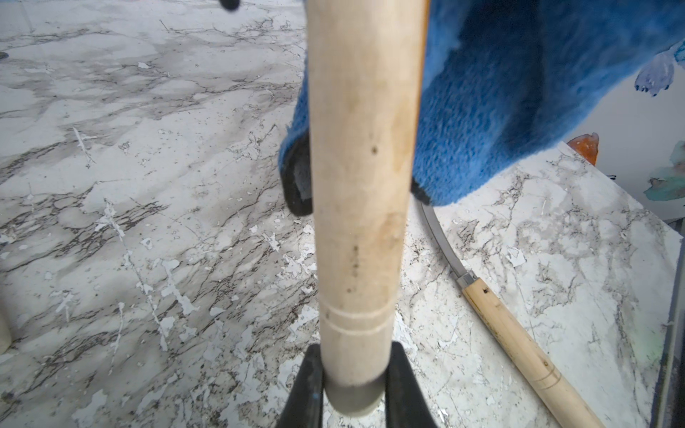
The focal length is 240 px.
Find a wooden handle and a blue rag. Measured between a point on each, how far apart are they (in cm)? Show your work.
Wooden handle: at (512, 342), depth ≈ 19.3 cm
Blue rag: at (524, 63), depth ≈ 6.9 cm
Gap across the image ≈ 15.9 cm
Depth gap = 19.3 - 6.9 = 12.4 cm
Distance = √(gap across the image² + depth gap²) = √(15.9² + 12.4²) = 20.2 cm
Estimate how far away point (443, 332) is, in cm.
20.1
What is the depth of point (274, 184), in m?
0.233
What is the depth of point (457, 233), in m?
0.257
